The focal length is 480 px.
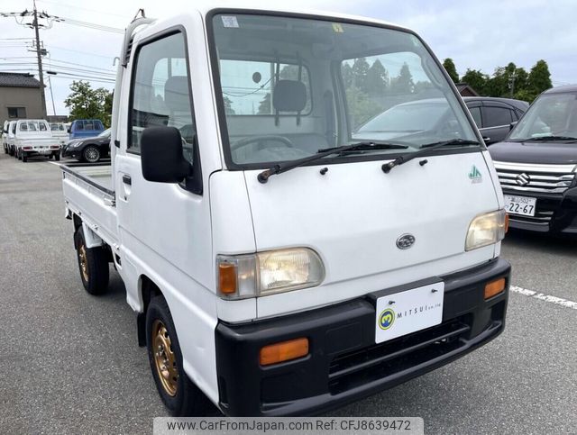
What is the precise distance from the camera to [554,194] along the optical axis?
4832mm

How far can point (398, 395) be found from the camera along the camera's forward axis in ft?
8.40

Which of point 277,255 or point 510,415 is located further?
point 510,415

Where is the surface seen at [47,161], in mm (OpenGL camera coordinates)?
(-10169, 2357, -20062)

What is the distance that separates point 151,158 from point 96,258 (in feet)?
8.19

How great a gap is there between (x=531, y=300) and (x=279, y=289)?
2851mm

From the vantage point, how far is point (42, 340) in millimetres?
3324

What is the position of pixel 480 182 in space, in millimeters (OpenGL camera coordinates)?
(919, 169, -2281)

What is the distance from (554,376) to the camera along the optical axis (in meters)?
2.70

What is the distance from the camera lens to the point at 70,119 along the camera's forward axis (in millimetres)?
34844

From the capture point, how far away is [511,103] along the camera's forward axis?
28.5 feet

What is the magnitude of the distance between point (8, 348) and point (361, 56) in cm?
296

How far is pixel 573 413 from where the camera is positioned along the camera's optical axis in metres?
2.36

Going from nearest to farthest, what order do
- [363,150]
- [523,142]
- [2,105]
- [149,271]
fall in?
[363,150], [149,271], [523,142], [2,105]

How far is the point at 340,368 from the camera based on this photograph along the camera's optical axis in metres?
1.91

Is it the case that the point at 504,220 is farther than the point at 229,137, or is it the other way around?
the point at 504,220

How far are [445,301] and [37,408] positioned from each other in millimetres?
2172

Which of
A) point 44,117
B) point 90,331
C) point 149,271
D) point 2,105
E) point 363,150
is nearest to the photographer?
point 363,150

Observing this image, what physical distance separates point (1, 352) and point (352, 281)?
2.59 meters

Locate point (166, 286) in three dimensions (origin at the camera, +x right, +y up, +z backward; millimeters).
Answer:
(-570, -324, -2221)

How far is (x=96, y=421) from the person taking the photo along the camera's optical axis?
7.91 ft

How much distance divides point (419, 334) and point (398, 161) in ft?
2.52
